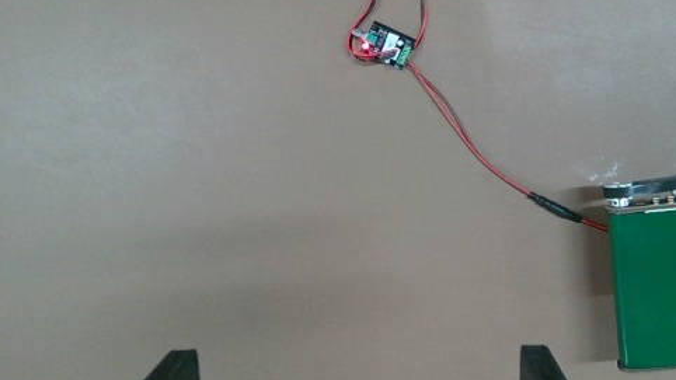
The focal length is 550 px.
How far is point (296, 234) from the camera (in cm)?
59.3
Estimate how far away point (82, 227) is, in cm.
60.9
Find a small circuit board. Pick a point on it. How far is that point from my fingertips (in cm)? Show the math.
Where the fingertips would meet: at (362, 360), depth ≈ 16.4 cm
Small circuit board: at (387, 42), depth ≈ 56.5 cm
Forward = object depth - fingertip depth = 56.5 - 16.4 = 40.1 cm
Right of the fingertips ≈ 0.1 cm
Down from the fingertips ≈ -17.9 cm
Straight-line distance = √(forward² + right² + down²) = √(40.1² + 0.1² + (-17.9)²) = 43.9 cm
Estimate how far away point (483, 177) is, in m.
0.577
